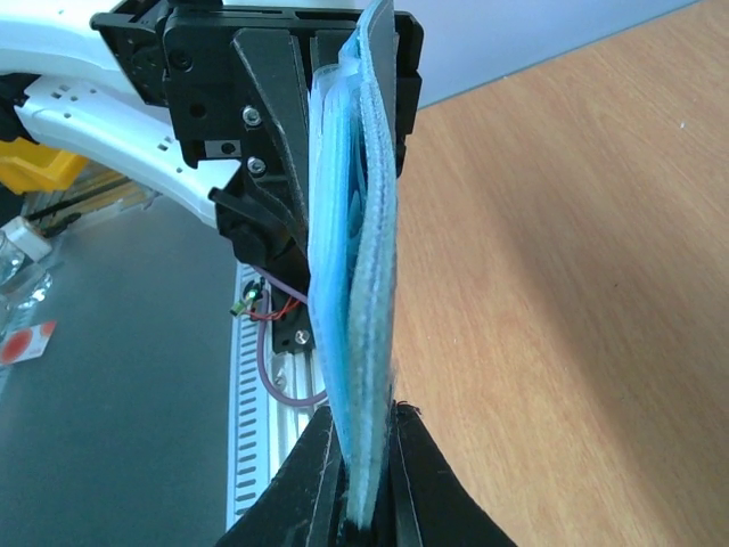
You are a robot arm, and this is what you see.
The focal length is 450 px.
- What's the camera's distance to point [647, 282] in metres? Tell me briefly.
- Approximately 0.380m.
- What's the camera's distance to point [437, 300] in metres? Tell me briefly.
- Approximately 0.440m.
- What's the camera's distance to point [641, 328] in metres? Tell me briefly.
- Approximately 0.360m.
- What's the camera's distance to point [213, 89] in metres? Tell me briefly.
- Approximately 0.167m.
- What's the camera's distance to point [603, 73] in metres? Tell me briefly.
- Approximately 0.555m.
